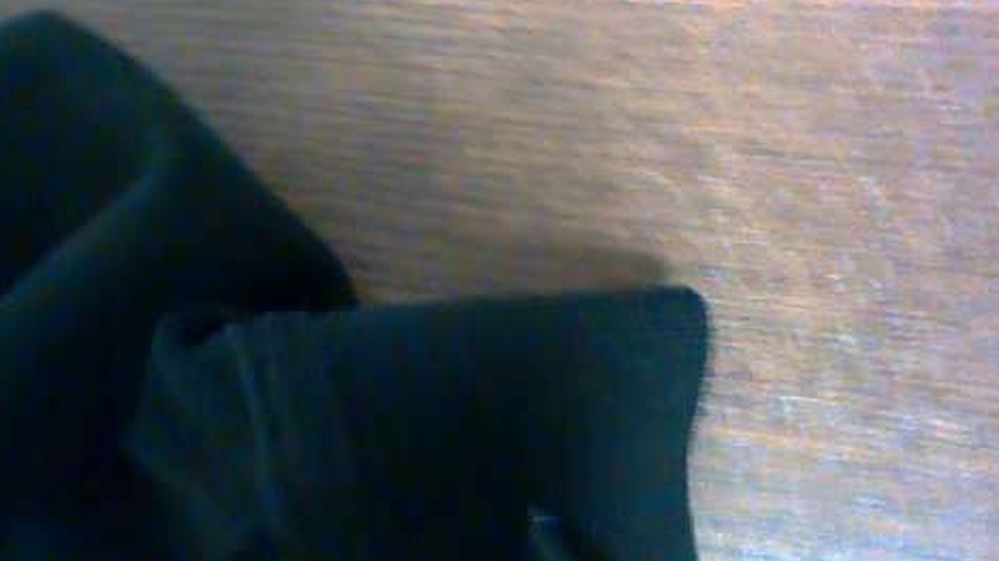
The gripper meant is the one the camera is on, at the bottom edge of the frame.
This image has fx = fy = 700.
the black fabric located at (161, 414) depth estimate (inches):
4.3
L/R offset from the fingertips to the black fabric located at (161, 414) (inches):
1.6 to the left
